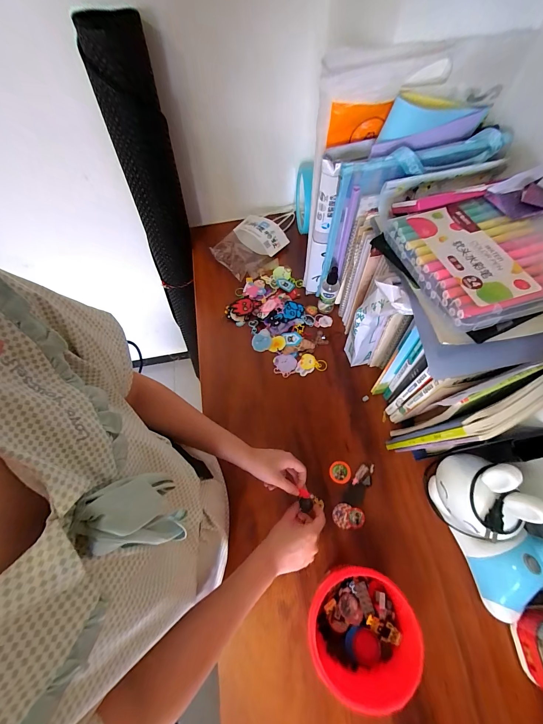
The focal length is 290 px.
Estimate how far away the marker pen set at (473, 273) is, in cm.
35.9
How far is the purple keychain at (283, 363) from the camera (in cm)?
65.3
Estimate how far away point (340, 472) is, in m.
0.553
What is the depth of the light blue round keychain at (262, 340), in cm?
68.0
